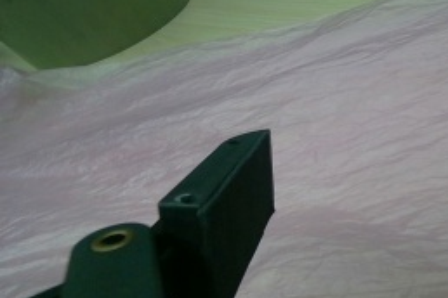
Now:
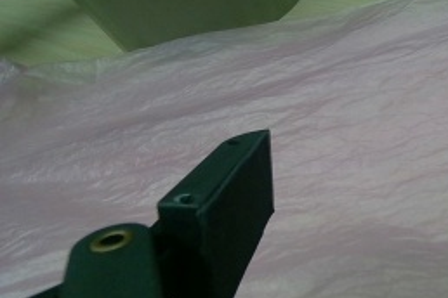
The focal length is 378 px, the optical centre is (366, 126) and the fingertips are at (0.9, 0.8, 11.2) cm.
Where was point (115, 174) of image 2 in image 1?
[100, 169]
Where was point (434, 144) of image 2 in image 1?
[385, 139]
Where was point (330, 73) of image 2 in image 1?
[295, 75]
